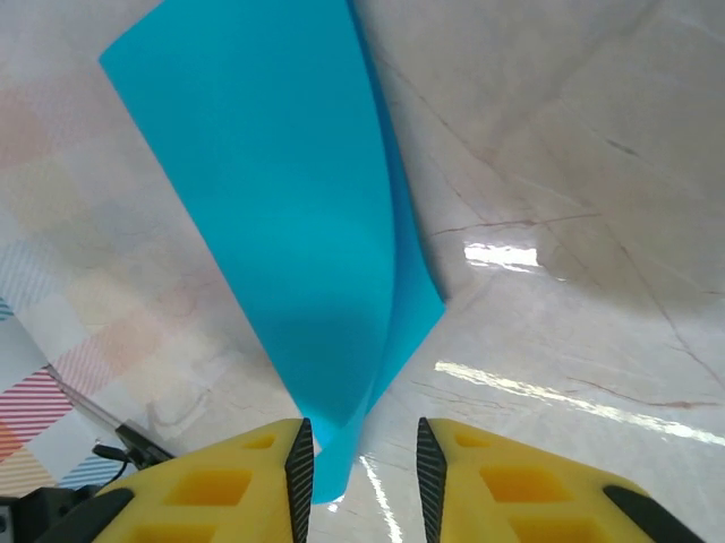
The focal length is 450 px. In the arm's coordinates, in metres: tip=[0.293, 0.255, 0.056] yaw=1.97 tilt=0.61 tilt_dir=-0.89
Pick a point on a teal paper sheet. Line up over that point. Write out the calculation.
Teal paper sheet: at (253, 98)
Spot straight below the gripper: (456, 316)
Error right in the image ≈ -0.065 m
Error up in the image ≈ 0.051 m
Image right, in the arm's axes = (cos(yaw), sin(yaw)) = (cos(1.97), sin(1.97)) = (-0.389, 0.921)
Image up, in the arm's axes = (-sin(yaw), cos(yaw)) = (-0.921, -0.389)
Move = error right · image right + error up · image up = -0.065 · (-0.389, 0.921) + 0.051 · (-0.921, -0.389) = (-0.022, -0.080) m
Target = tip + move = (0.293, 0.255) + (-0.022, -0.080) = (0.271, 0.175) m
Distance to move = √((-0.022)² + (-0.080)²) = 0.083 m
Lined up before the move (within 0.02 m)? 0.083 ≥ 0.02, so no
